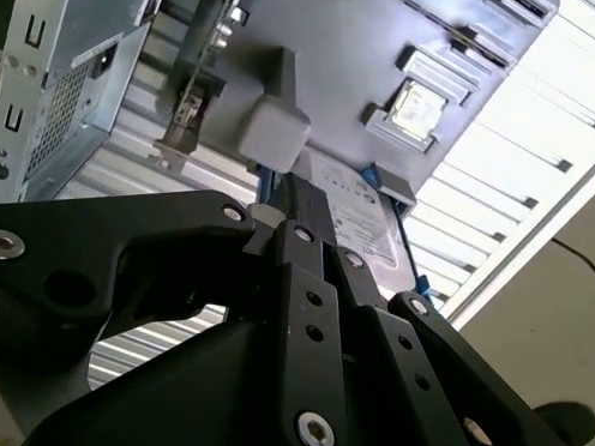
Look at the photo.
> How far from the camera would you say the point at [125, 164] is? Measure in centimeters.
38.4 cm
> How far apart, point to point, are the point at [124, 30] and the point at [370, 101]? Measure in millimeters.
179 mm
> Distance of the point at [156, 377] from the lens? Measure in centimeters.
6.7 cm
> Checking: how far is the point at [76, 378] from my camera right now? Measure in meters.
0.068 m
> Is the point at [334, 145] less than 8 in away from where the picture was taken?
no
